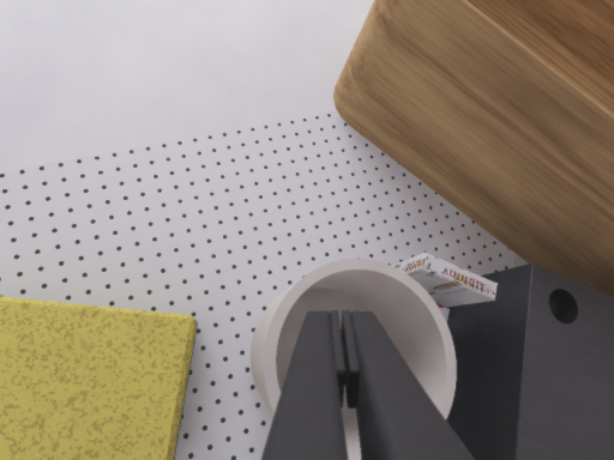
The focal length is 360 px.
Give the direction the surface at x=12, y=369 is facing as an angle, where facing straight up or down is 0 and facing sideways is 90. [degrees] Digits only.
0
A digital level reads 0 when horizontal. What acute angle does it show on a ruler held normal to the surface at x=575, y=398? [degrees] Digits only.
90
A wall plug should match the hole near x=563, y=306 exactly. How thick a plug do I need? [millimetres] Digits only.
17
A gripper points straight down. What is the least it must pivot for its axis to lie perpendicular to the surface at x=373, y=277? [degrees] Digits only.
89
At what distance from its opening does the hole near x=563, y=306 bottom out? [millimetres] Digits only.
8
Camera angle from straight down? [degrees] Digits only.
21
